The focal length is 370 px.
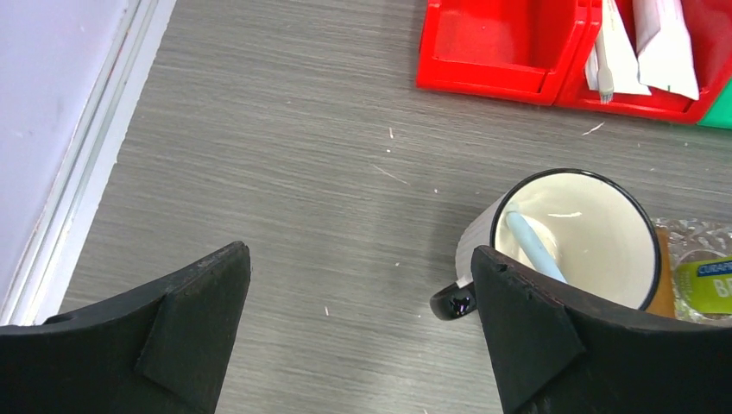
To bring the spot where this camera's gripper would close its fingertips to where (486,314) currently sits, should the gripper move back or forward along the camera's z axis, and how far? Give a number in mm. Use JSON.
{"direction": "back", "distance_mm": 18}

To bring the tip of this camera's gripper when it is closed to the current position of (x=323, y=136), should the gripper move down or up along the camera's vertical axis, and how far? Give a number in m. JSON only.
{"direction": "up", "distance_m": 0.084}

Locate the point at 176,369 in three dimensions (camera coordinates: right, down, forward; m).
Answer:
(-0.047, 0.040, 0.092)

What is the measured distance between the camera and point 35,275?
1.045 feet

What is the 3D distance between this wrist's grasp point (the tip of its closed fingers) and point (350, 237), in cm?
17.0

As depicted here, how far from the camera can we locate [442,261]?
31.3 centimetres

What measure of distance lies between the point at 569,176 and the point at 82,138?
0.406 meters

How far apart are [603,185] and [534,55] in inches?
7.84

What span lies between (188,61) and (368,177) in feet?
0.697

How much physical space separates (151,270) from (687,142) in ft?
1.605

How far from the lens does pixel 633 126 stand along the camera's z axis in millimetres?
341

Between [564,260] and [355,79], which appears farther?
[355,79]

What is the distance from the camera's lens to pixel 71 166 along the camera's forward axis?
1.114 ft

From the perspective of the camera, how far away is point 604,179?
19.9cm

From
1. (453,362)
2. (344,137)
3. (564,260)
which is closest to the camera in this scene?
(564,260)

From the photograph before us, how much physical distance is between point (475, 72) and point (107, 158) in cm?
33.7

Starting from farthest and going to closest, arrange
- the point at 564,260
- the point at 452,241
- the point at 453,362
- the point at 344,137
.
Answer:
1. the point at 344,137
2. the point at 452,241
3. the point at 453,362
4. the point at 564,260

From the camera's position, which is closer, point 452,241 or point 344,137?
point 452,241

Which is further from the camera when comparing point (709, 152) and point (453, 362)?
point (709, 152)

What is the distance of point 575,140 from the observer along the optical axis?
1.110ft

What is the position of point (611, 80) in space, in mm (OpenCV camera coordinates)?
(183, -96, 275)

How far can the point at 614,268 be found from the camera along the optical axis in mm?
216

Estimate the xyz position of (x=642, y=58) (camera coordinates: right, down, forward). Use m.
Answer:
(0.228, -0.124, 0.303)

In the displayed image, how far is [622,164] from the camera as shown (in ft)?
1.091

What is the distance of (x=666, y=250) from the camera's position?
0.218 metres

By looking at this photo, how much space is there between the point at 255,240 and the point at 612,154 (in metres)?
0.327

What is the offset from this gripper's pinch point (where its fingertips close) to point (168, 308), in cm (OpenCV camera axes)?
(-4.5, 0.6, -6.1)
